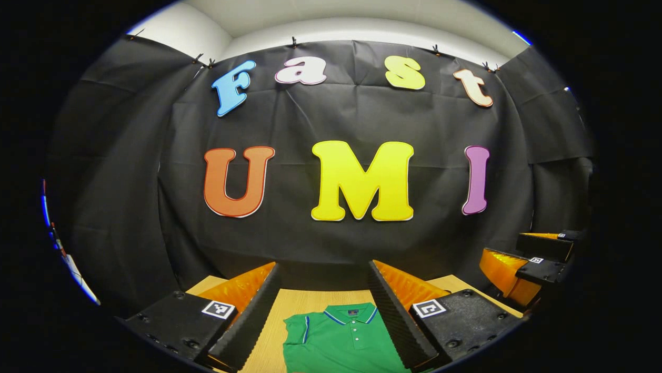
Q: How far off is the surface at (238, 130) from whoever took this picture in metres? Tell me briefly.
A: It's about 0.529 m away.
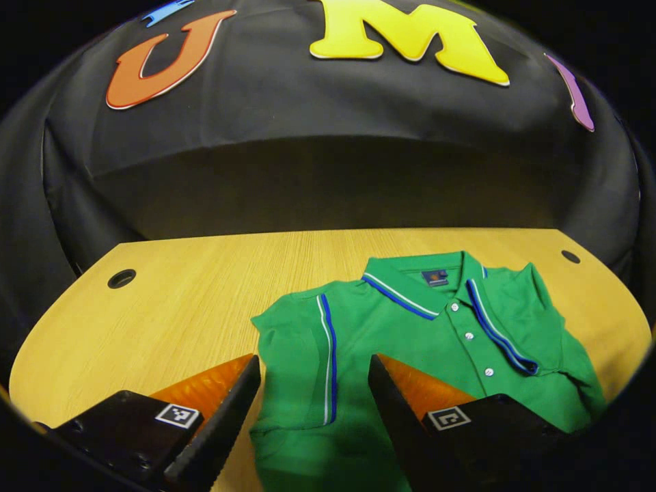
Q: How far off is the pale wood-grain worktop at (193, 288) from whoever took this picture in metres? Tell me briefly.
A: It's about 0.227 m away.
